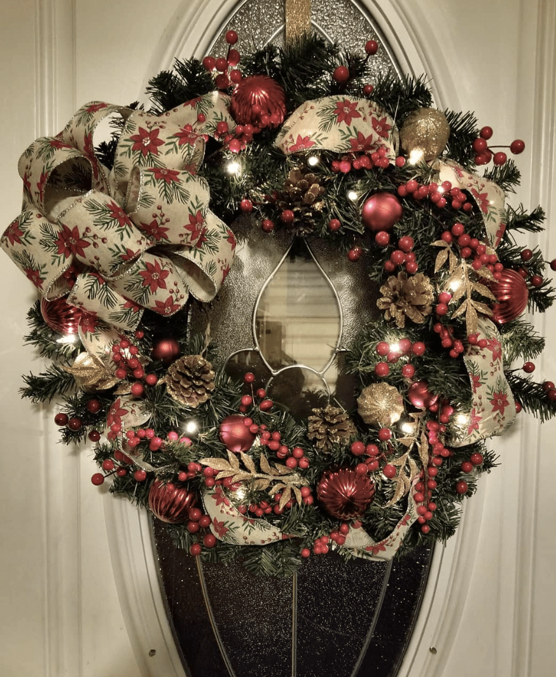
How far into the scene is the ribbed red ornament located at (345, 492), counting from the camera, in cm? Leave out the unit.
61.6
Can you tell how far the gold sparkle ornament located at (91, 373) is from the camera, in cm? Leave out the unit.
64.1
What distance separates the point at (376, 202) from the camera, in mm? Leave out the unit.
608
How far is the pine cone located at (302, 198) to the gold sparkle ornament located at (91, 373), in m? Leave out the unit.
0.298
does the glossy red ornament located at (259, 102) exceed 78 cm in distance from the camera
nope
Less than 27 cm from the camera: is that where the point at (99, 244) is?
nope
